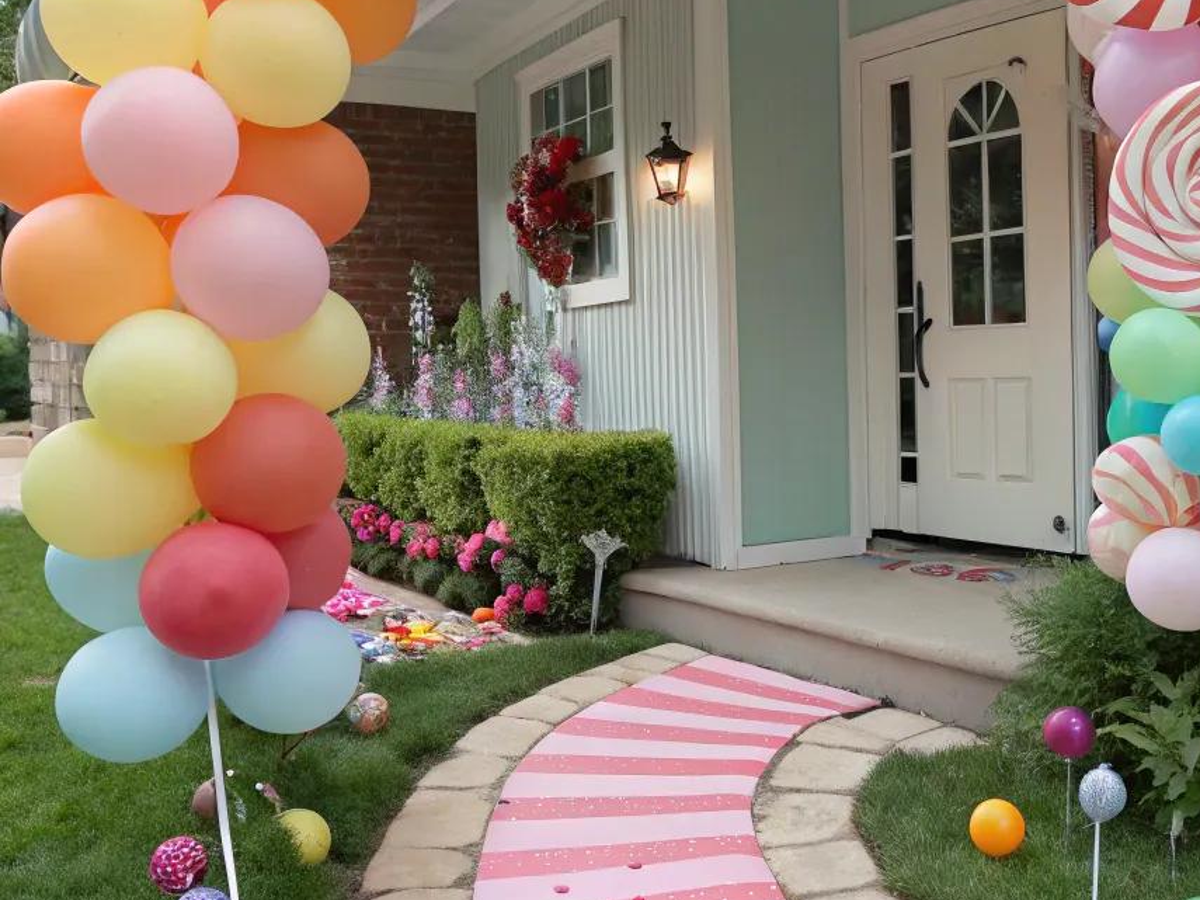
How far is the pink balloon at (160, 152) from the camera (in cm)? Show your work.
Edges: (81, 142), (239, 142)
Physical size ≈ 27.1 cm
Apparent size = 239 - 81 = 158 px
Focal length ≈ 1240 px
Distance from the camera = focal length · physical size / apparent size = 1240 · 27.1 / 158 = 212.7 cm
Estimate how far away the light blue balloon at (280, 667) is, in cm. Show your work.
Edges: (235, 718), (353, 637)
Physical size ≈ 27.1 cm
Apparent size = √((353 - 235)² + (718 - 637)²) = 143 px
Distance from the camera = focal length · physical size / apparent size = 1240 · 27.1 / 143 = 235.0 cm
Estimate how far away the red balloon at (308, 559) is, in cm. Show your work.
Edges: (324, 515), (323, 607)
Physical size ≈ 18.4 cm
Apparent size = √((324 - 323)² + (607 - 515)²) = 92 px
Distance from the camera = focal length · physical size / apparent size = 1240 · 18.4 / 92 = 248.0 cm
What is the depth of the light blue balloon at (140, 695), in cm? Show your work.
Edges: (55, 695), (208, 695)
Physical size ≈ 27.4 cm
Apparent size = 208 - 55 = 153 px
Distance from the camera = focal length · physical size / apparent size = 1240 · 27.4 / 153 = 222.1 cm
